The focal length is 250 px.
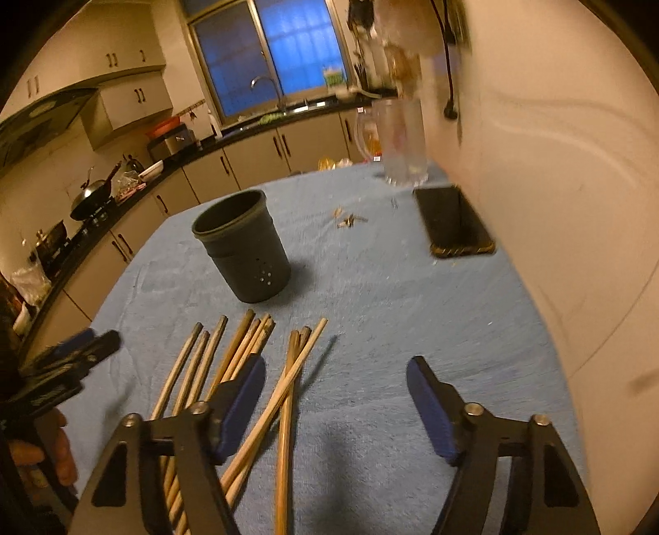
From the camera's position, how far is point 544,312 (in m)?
0.297

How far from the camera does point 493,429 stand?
5.8 centimetres

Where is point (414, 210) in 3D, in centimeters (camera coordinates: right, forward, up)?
(11.2, 32.9, 11.2)

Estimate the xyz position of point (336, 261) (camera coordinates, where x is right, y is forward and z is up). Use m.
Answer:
(0.003, 0.287, 0.033)

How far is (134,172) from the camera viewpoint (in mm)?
1108

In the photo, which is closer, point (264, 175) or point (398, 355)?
point (398, 355)

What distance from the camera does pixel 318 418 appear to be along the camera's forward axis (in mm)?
169

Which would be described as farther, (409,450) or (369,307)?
(369,307)

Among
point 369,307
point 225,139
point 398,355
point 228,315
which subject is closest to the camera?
point 398,355

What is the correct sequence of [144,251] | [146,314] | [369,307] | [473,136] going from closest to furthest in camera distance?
[369,307] → [146,314] → [473,136] → [144,251]

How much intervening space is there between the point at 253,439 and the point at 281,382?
52mm

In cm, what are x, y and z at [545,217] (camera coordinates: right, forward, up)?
(31.0, 26.3, 10.7)

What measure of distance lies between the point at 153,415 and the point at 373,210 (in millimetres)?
373

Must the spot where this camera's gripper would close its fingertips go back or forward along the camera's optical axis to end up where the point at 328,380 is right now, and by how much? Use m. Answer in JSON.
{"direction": "forward", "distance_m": 0.060}

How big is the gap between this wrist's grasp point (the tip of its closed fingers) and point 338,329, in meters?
0.092

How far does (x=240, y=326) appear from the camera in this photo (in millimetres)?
242

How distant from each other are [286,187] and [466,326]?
42.9cm

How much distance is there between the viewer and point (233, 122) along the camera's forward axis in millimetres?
1647

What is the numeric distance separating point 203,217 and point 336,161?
1299 millimetres

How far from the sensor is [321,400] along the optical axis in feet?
0.586

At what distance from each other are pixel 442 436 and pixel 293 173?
4.822ft

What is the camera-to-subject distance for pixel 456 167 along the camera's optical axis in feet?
1.934

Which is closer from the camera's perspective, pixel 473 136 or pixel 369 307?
pixel 369 307

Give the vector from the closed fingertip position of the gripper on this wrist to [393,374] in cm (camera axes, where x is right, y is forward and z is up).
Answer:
(4.4, 5.2, -2.7)

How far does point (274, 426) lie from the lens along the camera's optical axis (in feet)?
0.551

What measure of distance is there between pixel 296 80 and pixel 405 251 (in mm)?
1977

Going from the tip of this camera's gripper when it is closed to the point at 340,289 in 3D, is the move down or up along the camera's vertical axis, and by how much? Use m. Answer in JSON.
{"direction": "up", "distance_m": 0.037}
